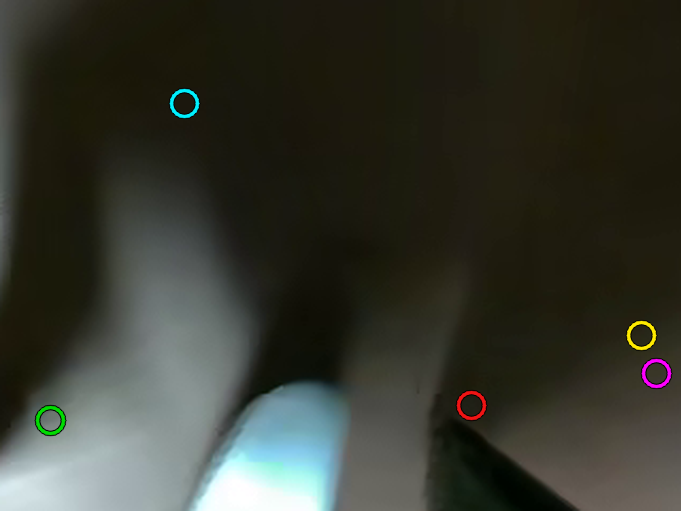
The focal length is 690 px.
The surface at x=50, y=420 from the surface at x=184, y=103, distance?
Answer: Just about 50 millimeters.
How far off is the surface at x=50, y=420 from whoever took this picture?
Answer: Roughly 93 millimeters from the viewpoint.
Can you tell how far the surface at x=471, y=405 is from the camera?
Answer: I'd estimate 102 millimeters.
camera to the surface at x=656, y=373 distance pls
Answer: Depth: 103 millimeters.
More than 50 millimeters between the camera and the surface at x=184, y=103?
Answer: Yes
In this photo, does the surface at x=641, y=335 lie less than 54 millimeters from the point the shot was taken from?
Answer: No
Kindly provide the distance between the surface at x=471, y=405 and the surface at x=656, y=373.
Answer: Looks like 25 millimeters.
